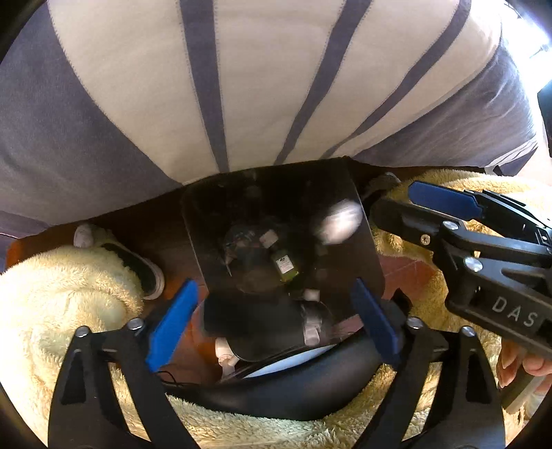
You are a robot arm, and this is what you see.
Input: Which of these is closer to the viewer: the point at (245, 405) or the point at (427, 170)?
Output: the point at (245, 405)
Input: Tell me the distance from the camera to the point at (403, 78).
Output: 8.1 centimeters
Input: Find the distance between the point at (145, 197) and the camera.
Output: 18.2 centimeters
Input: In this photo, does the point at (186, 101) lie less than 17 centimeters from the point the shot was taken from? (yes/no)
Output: yes
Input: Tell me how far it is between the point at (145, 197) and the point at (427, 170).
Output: 42.1 centimeters
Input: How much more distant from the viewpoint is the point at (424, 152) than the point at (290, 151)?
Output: 3.2 centimeters
